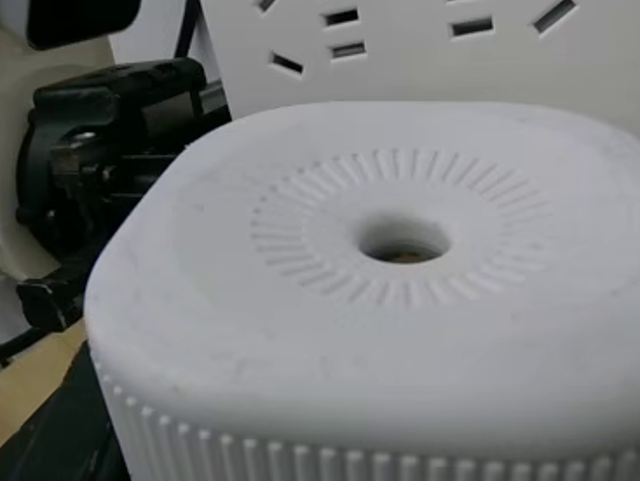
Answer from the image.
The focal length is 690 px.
Q1. How far from the camera would you say point (37,192) is in cm? Round it.
A1. 16 centimetres.

Q2. How far from the camera would you say point (424,157) is in cm? Round it.
A2. 8 centimetres.

Q3. How far from the camera would you say point (147,246) is in cm? Round it.
A3. 6 centimetres.

Q4. How far from the camera would you say point (260,255) is in cm? Round it.
A4. 6 centimetres.

